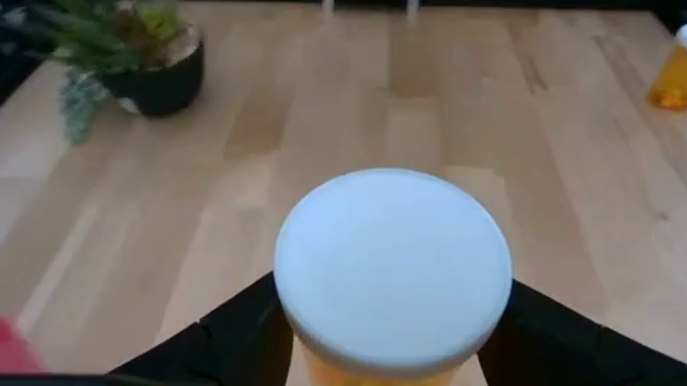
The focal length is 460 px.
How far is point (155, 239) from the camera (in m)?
0.327
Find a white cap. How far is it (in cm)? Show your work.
Pixel: (392, 267)
Endpoints: (274, 271), (512, 271)
Span in pixels = 512 − 274 = 238 px
Physical span ≈ 4.4 cm
Distance = focal length × physical span / span in pixels = 460 × 4.4 / 238 = 8.5 cm
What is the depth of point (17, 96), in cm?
45.3
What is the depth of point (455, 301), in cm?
8.0
